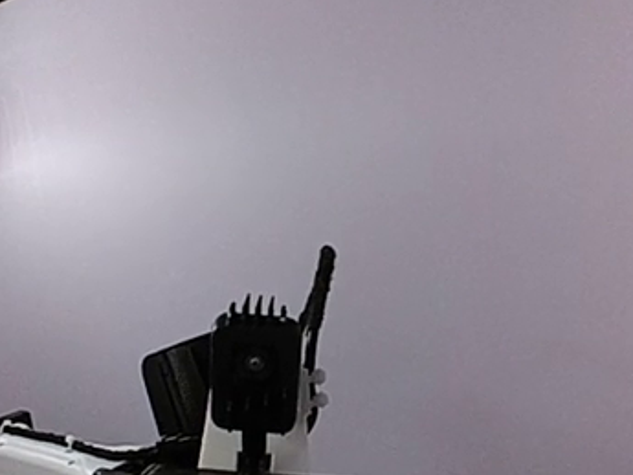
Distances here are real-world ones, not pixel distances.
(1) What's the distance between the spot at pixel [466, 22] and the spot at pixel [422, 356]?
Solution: 381 millimetres.
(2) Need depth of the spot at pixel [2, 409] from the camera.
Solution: 681 millimetres.
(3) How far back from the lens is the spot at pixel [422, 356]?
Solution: 651 millimetres.
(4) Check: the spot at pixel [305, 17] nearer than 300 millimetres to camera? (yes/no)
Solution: No.
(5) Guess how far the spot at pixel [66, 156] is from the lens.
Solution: 698 millimetres.
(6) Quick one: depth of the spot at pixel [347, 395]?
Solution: 653 millimetres.
